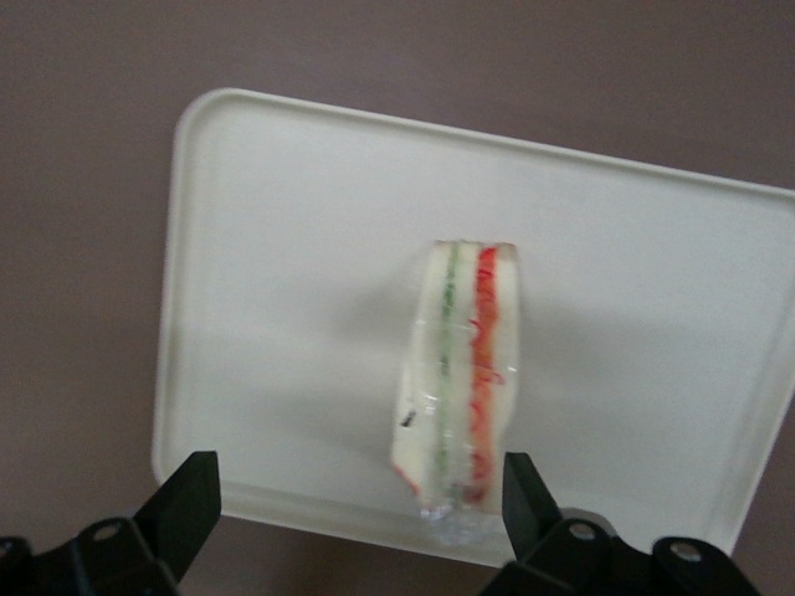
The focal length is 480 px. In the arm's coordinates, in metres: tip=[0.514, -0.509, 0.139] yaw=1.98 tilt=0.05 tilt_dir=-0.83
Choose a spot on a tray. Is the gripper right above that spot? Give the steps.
Tray: at (273, 311)
Where the gripper would land: (390, 348)
Offset right in the picture ≈ -0.073 m
Offset up in the picture ≈ 0.024 m
Picture right, in the arm's axes = (cos(yaw), sin(yaw)) = (cos(1.98), sin(1.98)) = (-0.398, 0.917)
Picture up, in the arm's axes = (-sin(yaw), cos(yaw)) = (-0.917, -0.398)
Move = offset right × picture right + offset up × picture up = -0.073 × (-0.398, 0.917) + 0.024 × (-0.917, -0.398) = (0.007, -0.076) m
New position = tip + move = (0.514, -0.509) + (0.007, -0.076) = (0.521, -0.585) m
Length of the move = √(0.007² + (-0.076)²) = 0.076 m
Lined up (within 0.02 m)? 0.076 ≥ 0.02, so no
